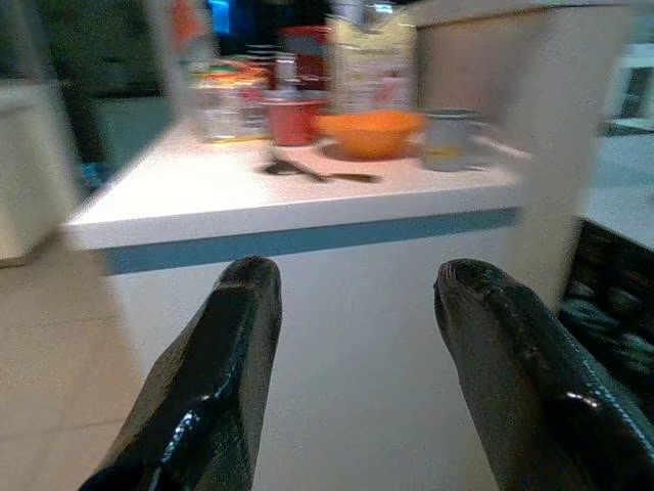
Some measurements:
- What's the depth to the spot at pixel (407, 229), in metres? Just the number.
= 0.542
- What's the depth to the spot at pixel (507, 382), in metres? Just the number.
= 0.068
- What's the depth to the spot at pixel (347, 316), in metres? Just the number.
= 0.586
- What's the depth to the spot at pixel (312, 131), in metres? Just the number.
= 0.787
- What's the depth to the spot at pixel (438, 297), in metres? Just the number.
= 0.104
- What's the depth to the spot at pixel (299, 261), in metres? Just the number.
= 0.535
